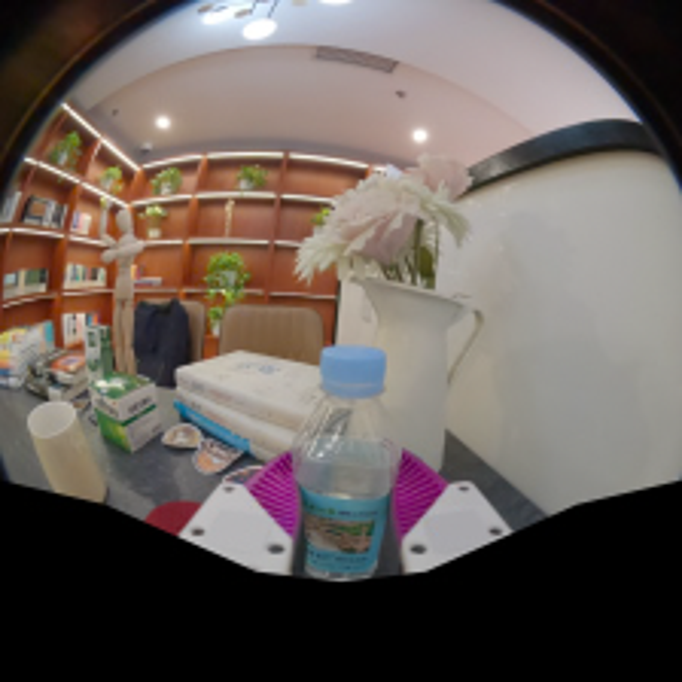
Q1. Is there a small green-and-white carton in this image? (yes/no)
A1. yes

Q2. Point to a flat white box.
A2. (251,391)

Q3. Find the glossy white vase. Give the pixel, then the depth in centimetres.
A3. (436,342), 24.8 centimeters

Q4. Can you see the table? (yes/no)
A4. yes

